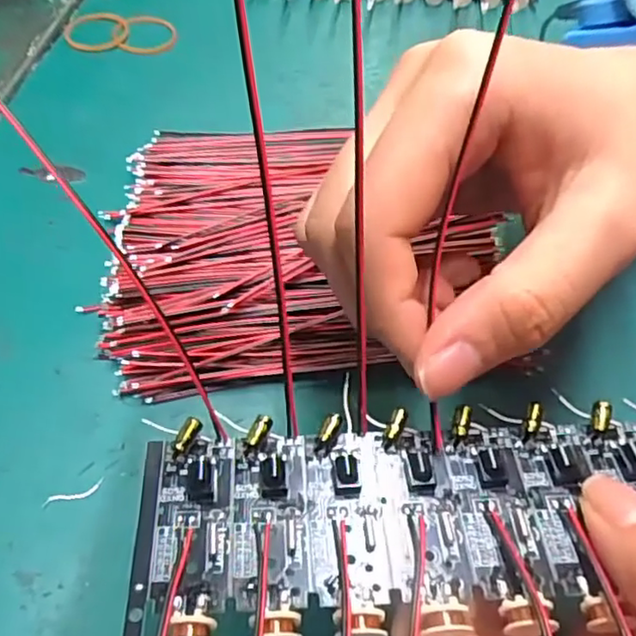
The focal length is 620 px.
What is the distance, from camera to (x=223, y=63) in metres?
0.304

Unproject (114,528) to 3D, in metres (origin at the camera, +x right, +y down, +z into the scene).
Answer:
(-0.058, 0.060, 0.176)

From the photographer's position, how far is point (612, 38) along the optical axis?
174 mm

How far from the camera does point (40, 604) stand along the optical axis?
163mm

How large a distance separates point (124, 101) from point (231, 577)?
0.228m

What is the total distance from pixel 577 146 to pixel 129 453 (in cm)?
14.7

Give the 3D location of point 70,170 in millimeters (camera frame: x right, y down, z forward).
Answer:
(-104, -62, 254)

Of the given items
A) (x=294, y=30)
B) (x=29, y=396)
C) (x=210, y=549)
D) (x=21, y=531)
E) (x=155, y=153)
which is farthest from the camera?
(x=294, y=30)

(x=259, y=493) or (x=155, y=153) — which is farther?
(x=155, y=153)

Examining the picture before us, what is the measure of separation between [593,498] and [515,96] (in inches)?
3.30

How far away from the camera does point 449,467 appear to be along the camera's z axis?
0.140 metres

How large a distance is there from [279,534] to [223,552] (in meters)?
0.012

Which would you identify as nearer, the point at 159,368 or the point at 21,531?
the point at 21,531

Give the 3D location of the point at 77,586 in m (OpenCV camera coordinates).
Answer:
(-0.065, 0.072, 0.166)

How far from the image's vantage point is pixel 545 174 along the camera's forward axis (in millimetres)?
141

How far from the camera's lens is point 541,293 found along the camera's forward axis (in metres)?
0.131

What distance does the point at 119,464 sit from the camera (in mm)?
186

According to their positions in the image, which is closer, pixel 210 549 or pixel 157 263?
pixel 210 549

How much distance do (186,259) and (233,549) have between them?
11.2cm

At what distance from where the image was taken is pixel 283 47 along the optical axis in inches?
12.49

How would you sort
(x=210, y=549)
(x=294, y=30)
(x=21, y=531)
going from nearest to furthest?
(x=210, y=549) → (x=21, y=531) → (x=294, y=30)

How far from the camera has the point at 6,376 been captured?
0.199 meters
